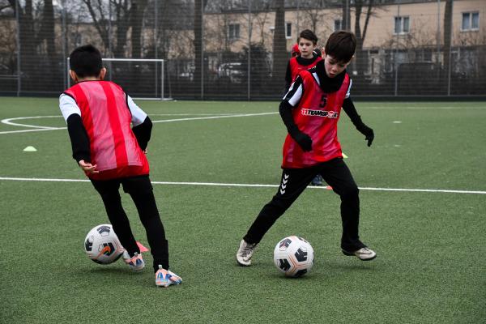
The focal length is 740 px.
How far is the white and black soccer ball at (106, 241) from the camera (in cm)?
477.3
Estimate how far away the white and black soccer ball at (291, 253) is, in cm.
452.3
